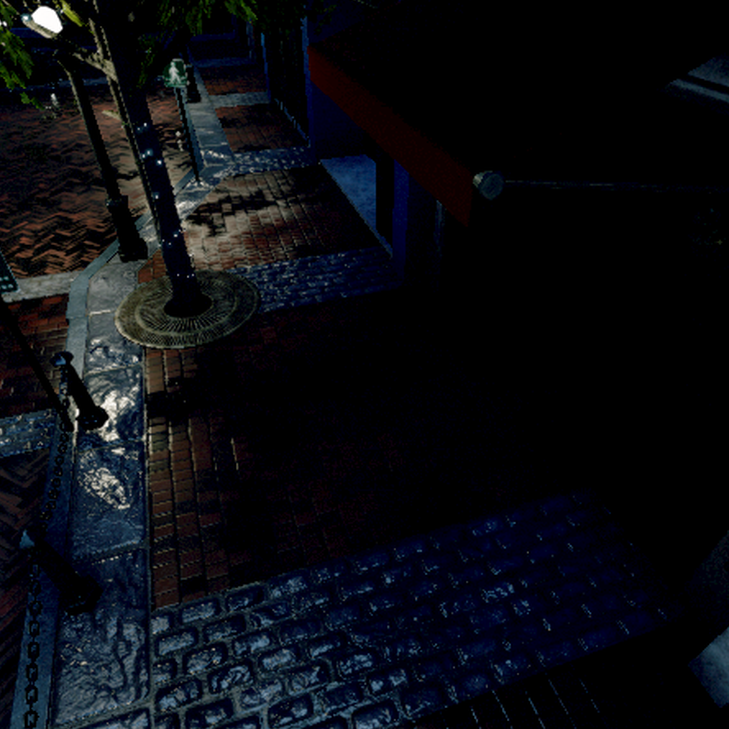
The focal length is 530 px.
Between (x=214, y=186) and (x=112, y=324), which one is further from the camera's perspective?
(x=214, y=186)

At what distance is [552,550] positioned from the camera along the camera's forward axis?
4.18 m

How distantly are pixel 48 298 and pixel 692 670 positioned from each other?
8.38 m

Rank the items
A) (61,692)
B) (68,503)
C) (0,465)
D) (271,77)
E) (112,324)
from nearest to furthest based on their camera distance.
(61,692)
(68,503)
(0,465)
(112,324)
(271,77)

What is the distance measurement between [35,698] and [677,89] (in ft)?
16.6

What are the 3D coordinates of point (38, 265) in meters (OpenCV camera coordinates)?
(-5.02, -1.50, 8.24)

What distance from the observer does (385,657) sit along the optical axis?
3532mm

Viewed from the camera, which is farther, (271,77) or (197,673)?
(271,77)

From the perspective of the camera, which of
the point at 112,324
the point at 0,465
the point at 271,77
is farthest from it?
the point at 271,77

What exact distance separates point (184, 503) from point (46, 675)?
1568 millimetres

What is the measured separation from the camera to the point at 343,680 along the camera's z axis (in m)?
3.42

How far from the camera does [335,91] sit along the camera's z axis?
157 inches

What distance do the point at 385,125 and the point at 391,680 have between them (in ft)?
11.6

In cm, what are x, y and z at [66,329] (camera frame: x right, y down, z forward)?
(-388, -44, 689)

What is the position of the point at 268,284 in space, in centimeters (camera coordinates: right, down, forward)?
(-135, -109, 746)

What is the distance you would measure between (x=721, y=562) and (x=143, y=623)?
13.4 feet

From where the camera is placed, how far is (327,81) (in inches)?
164

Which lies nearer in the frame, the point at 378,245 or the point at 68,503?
the point at 68,503

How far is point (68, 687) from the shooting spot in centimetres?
340

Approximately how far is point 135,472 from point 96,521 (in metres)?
0.57

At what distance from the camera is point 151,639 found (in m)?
3.64

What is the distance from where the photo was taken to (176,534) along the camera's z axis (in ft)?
14.3

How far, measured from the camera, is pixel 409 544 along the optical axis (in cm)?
423
